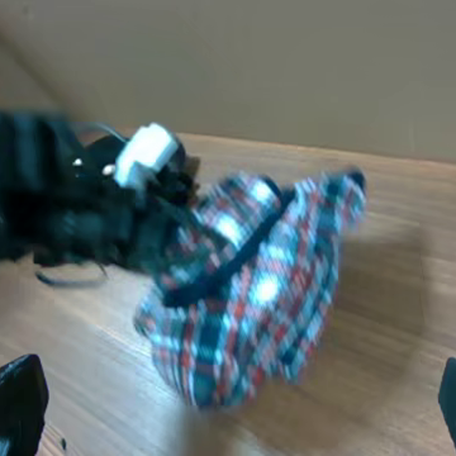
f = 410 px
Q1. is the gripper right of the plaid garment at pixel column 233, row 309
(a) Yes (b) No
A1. a

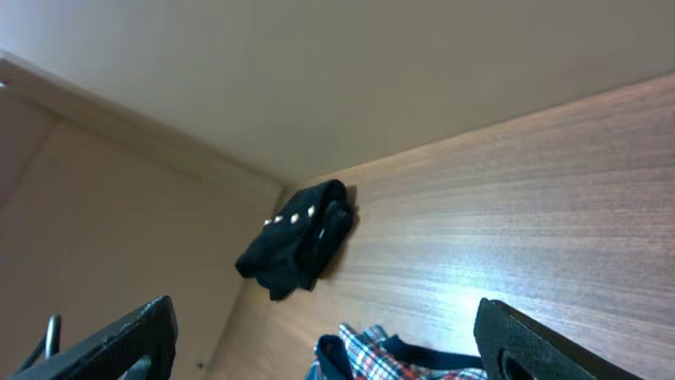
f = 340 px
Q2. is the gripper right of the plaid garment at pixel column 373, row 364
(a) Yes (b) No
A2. b

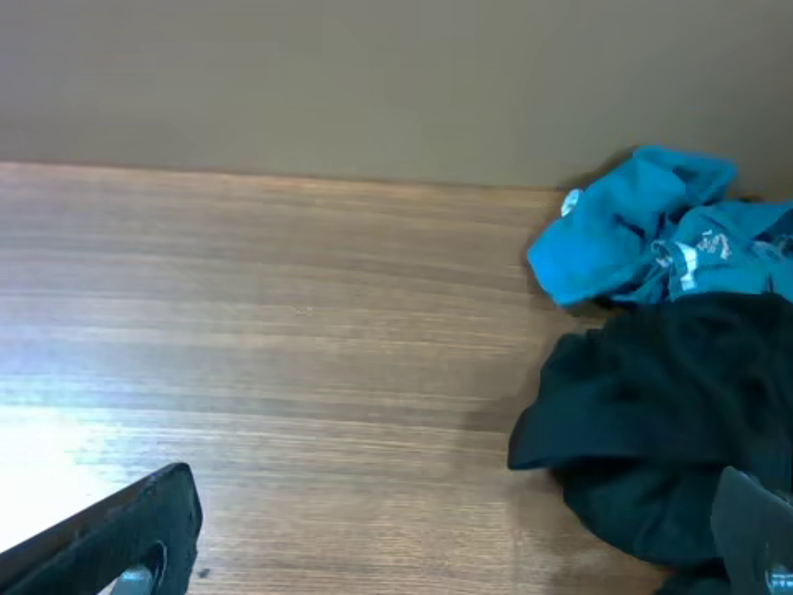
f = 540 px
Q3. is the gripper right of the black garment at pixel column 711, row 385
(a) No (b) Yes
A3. a

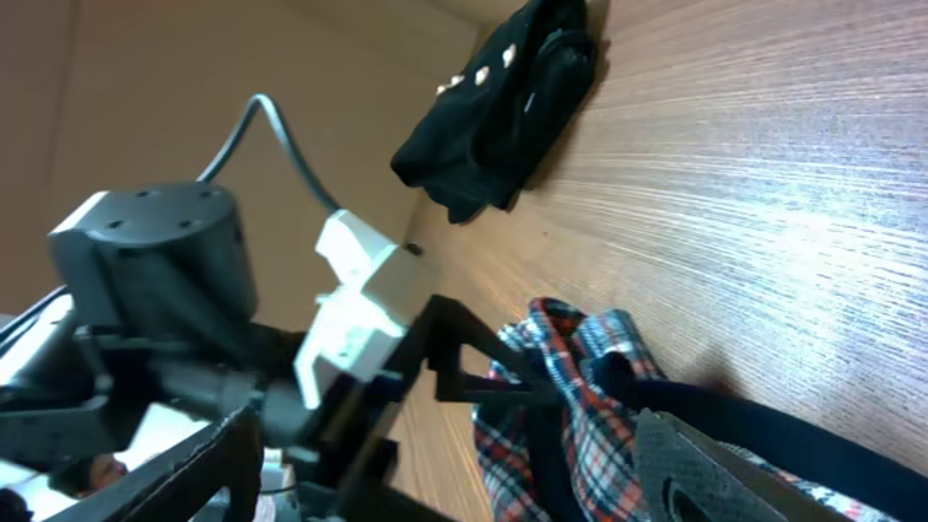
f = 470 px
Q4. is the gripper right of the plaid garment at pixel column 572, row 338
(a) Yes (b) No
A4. b

